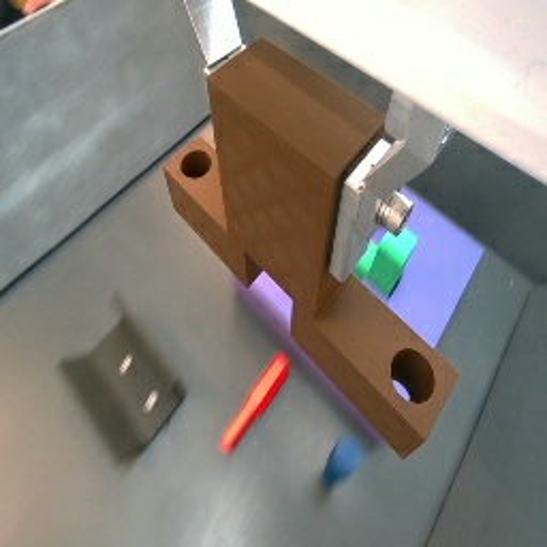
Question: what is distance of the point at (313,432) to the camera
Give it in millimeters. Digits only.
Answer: 386

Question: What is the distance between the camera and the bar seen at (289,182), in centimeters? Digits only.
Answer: 11.8

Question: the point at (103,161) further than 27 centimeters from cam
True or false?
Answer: true

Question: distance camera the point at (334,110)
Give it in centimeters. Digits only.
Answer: 11.5

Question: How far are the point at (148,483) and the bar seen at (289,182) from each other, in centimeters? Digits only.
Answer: 34.4

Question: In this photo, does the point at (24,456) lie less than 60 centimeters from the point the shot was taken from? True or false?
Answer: true

